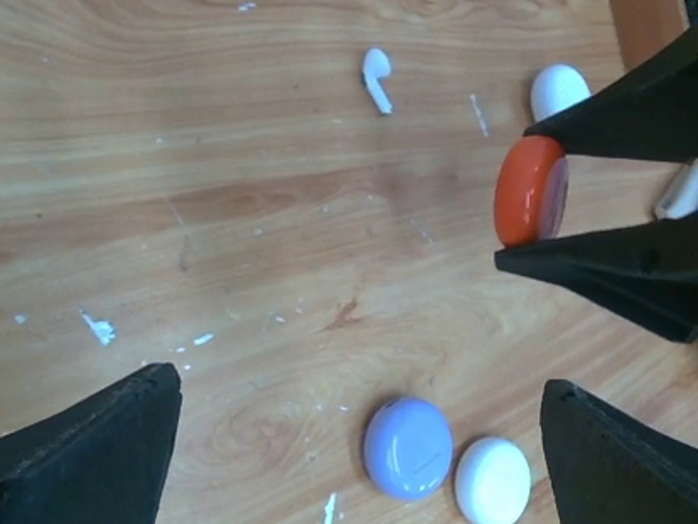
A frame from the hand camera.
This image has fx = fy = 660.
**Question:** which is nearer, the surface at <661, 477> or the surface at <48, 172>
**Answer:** The surface at <661, 477>

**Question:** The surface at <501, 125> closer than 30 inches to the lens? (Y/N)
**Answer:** Y

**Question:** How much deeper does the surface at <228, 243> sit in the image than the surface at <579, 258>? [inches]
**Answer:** 2.1 inches

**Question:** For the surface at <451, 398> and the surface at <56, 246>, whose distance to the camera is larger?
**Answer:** The surface at <451, 398>

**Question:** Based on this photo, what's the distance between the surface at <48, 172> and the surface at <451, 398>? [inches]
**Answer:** 9.0 inches

